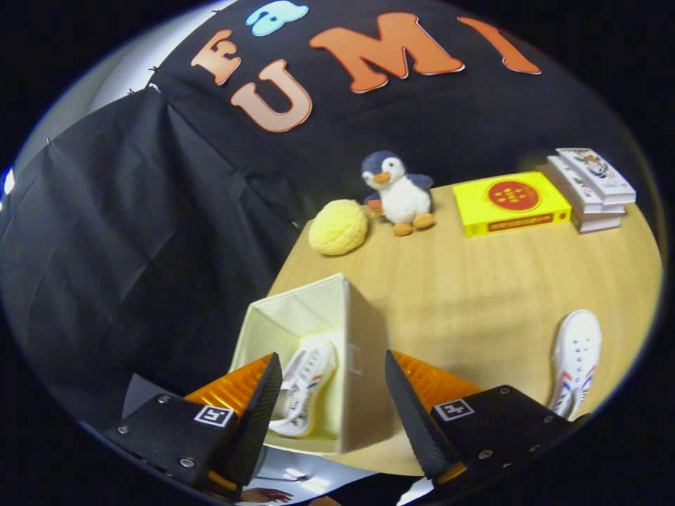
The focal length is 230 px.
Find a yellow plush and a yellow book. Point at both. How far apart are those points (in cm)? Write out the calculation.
Yellow plush: pixel (337, 230), depth ≈ 56.8 cm
Yellow book: pixel (506, 202), depth ≈ 37.8 cm
Offset in the image plane ≈ 37.1 cm
Depth offset = 56.8 − 37.8 = 19.0 cm
Distance = √(offset in the image plane² + depth offset²) = √(37.1² + 19.0²) = 41.7 cm
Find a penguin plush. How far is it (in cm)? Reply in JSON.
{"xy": [403, 188], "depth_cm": 49.5}
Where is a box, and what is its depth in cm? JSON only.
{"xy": [318, 311], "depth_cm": 37.0}
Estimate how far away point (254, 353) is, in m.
0.327
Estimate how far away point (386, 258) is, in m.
0.527
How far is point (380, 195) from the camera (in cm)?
54.8
